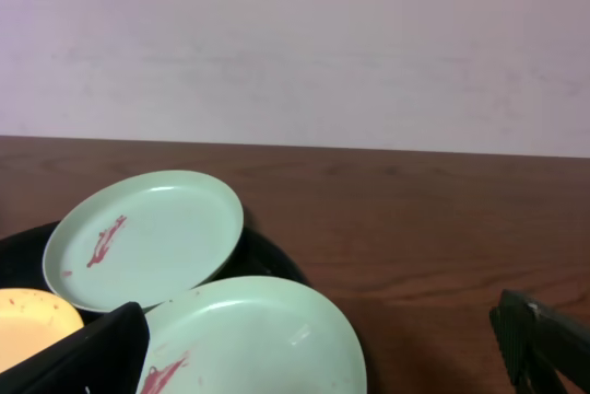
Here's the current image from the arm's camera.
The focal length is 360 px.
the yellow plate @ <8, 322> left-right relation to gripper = left
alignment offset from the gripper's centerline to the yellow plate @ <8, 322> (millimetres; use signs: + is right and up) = (-244, -139)
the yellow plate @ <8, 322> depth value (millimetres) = 282
